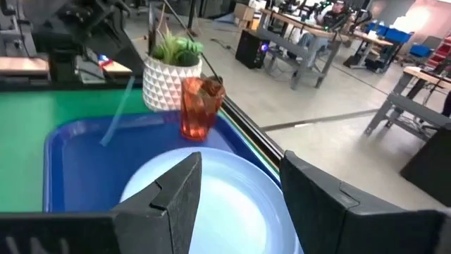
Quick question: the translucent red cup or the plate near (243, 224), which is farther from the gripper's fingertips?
the translucent red cup
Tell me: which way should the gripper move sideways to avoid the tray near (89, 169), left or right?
right
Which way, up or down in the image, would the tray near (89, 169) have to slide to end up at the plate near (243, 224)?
down
